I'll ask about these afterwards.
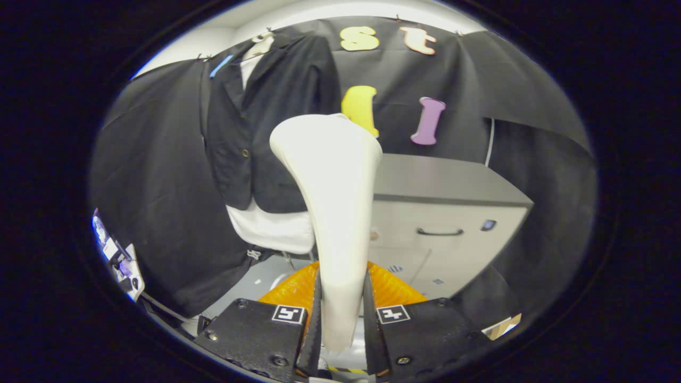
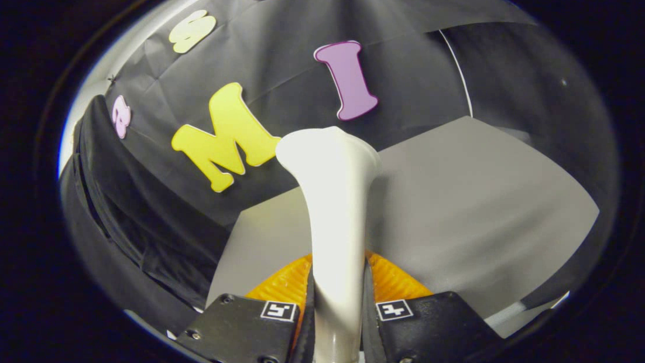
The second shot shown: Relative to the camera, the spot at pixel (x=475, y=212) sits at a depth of 127 mm.
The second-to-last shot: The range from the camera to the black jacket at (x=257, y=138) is 388 mm.
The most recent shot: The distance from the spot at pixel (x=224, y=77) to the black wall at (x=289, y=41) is 232 mm.
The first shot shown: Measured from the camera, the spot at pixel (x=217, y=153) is 414 mm away.
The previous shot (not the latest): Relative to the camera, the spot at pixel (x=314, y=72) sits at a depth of 314 mm.
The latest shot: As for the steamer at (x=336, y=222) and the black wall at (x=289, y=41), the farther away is the black wall.
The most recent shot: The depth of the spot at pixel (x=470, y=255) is 100 mm.
